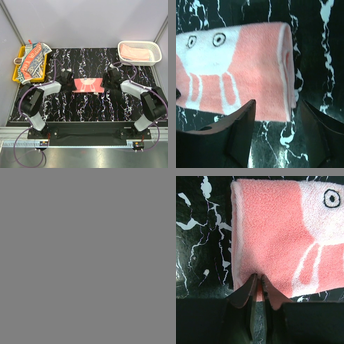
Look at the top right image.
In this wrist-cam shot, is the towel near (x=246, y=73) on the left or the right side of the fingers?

Left.

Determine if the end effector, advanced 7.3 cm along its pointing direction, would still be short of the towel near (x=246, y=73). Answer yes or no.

No.

